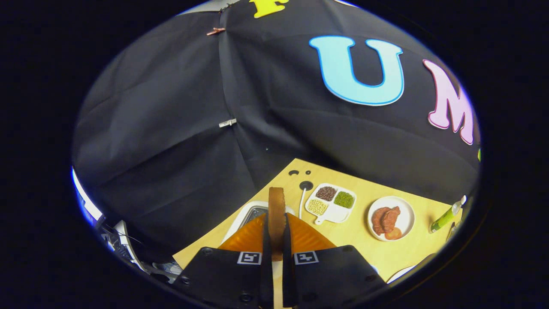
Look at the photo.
**How much more distant from the viewpoint is the silver clip at [227, 123] than the spot at [296, 191]?**
177 mm.

